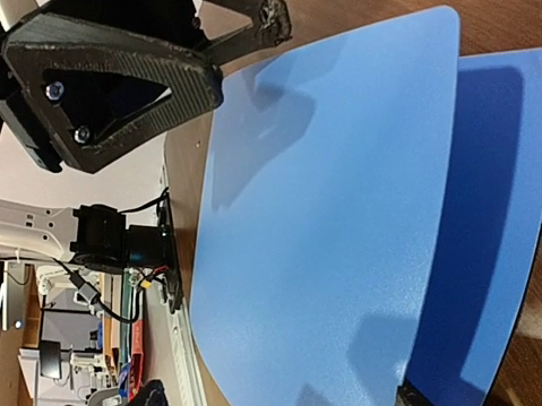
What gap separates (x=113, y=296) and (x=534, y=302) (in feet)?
2.85

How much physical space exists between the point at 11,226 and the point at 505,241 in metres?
0.49

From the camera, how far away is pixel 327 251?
122mm

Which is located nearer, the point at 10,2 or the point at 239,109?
the point at 10,2

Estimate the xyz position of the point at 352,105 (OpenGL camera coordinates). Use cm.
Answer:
(2.6, 3.1, -11.7)

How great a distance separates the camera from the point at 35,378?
10.295 ft

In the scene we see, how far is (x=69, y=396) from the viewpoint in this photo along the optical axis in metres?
3.07

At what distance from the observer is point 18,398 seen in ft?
12.76

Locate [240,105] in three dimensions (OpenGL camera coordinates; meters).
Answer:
(-0.017, 0.053, -0.207)

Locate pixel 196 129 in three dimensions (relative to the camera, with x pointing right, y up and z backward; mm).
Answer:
(-85, 83, -428)

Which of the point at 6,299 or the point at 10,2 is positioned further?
the point at 6,299

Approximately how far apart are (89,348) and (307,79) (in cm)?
400.0

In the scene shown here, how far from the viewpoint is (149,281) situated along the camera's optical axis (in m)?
0.47

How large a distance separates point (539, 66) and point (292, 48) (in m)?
0.16

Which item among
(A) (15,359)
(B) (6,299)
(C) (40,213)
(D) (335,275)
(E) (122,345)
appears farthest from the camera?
(A) (15,359)

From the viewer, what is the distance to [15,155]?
593 millimetres

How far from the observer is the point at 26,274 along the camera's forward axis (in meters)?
0.98

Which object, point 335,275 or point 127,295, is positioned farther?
point 127,295

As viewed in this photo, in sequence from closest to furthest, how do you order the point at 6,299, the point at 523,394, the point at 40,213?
the point at 523,394 → the point at 40,213 → the point at 6,299

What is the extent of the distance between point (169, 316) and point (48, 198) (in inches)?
14.31

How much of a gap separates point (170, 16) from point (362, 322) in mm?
144

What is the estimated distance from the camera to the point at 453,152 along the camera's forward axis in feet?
0.36

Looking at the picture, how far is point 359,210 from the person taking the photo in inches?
4.33
